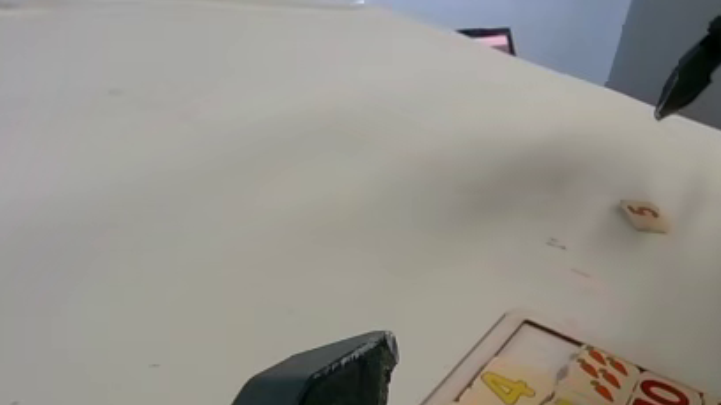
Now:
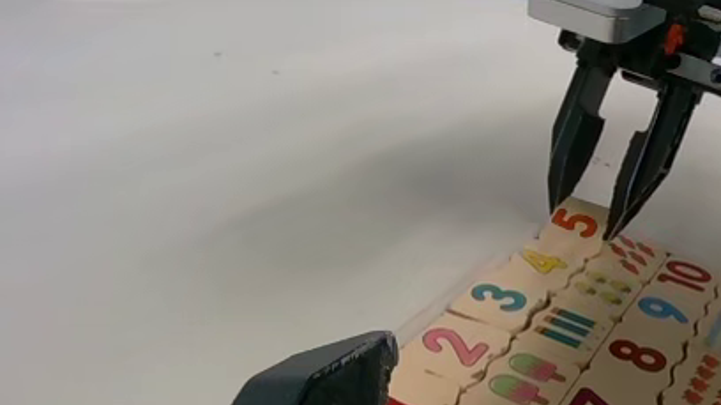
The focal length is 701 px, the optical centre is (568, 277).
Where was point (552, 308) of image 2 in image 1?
out of view
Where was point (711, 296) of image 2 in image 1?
out of view
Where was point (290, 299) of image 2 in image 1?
out of view
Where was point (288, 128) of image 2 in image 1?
[199, 198]
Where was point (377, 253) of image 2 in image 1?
hidden
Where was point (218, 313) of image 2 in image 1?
out of view
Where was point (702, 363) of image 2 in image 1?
out of view
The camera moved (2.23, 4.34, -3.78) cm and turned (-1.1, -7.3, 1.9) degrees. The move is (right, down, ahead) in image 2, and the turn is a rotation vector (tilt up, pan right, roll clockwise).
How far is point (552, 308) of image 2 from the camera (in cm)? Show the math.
In image 1: out of view, so can't triangulate
Estimated depth ≈ 27.4 cm
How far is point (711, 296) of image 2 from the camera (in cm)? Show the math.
In image 1: out of view, so can't triangulate
Estimated depth ≈ 30.7 cm
